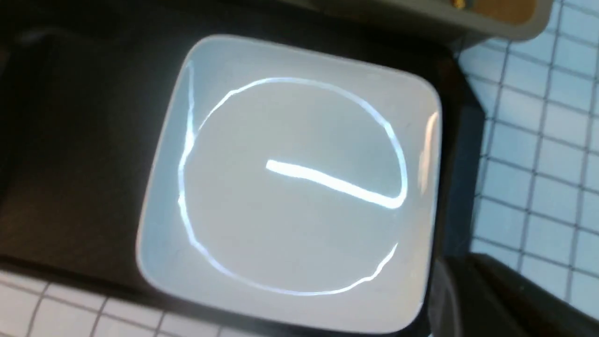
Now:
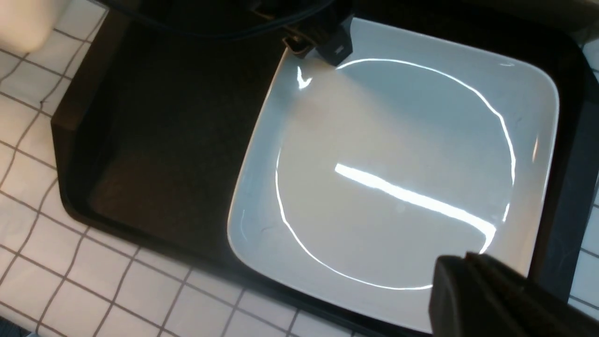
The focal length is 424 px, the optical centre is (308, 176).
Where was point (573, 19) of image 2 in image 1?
[446, 32]
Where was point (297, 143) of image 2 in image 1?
[204, 163]
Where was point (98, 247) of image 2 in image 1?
[5, 288]
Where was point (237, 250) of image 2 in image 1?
[151, 275]
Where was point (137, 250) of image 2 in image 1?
[46, 286]
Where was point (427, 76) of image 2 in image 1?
[323, 90]
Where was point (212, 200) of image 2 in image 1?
[121, 228]
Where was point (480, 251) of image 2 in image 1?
[381, 249]
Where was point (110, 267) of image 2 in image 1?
[19, 307]
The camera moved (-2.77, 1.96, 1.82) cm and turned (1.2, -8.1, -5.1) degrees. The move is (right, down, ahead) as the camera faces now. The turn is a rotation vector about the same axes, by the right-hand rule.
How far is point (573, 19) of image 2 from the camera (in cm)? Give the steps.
In image 1: (446, 32)
Lens distortion: small
Corrected for the turn = (446, 32) rotated by (-1.2, 8.1, 5.1) degrees = (528, 50)
Shift in x = 528 - 573 = -45 px
Pixels from centre = 528 - 308 = 220 px
Depth = (focal length * move right - pixels from centre * move ahead) / shift = (424 * (-2.77) - 220 * 1.82) / (-45) = (-1174.48 - 400.4) / (-45) = -1574.88 / (-45) = 35.0 cm
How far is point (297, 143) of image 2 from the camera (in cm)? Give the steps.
In image 1: (204, 163)
Lens distortion: small
Corrected for the turn = (204, 163) rotated by (-1.2, 8.1, 5.1) degrees = (267, 166)
Shift in x = 267 - 297 = -30 px
Pixels from centre = 267 - 308 = -41 px
Depth = (focal length * move right - pixels from centre * move ahead) / shift = (424 * (-2.77) - (-41) * 1.82) / (-30) = (-1174.48 - (-74.62)) / (-30) = -1099.86 / (-30) = 36.7 cm
